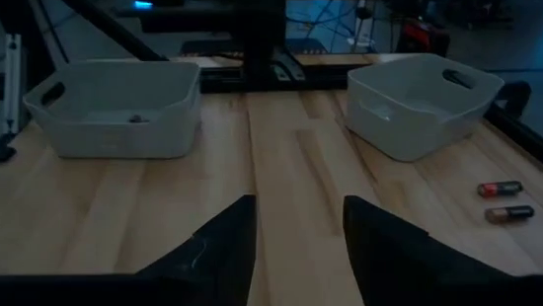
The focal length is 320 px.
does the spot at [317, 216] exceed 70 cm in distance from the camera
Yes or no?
no
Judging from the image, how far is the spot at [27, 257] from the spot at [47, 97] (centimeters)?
21.7
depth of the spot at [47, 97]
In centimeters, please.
41.2
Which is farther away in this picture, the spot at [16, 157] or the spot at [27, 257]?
spot at [16, 157]
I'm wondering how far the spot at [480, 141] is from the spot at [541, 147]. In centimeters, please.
7.1
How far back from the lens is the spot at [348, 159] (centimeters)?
42.7
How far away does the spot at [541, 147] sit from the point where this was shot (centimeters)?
43.4
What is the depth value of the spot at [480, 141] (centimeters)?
46.8
